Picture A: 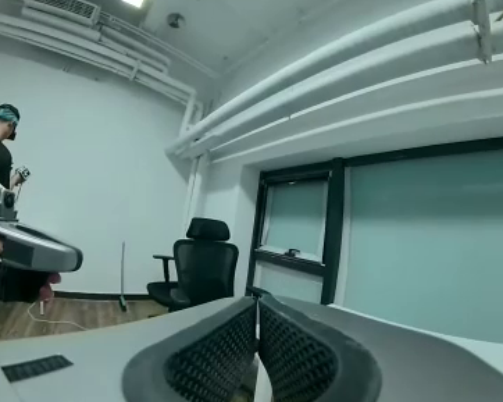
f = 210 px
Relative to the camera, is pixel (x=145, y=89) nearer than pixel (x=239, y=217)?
no

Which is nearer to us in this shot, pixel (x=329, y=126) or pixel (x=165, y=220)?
pixel (x=329, y=126)

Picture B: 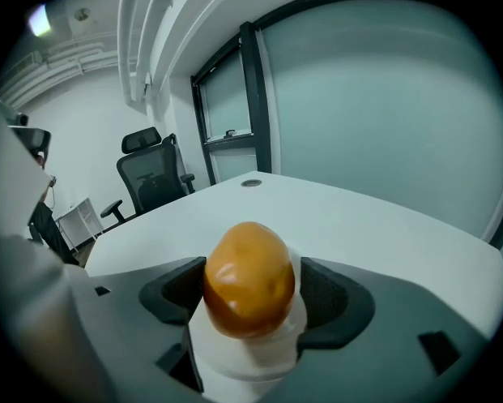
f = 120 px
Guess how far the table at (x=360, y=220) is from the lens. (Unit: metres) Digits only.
0.19

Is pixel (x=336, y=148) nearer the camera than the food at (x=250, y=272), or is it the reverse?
food at (x=250, y=272)

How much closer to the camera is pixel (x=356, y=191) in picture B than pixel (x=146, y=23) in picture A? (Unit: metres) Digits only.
1.30

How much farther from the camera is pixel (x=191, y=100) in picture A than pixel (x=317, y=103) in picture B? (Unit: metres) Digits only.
1.99

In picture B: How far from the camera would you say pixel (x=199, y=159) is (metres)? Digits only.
1.43

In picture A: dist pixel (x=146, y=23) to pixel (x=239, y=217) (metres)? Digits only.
2.53

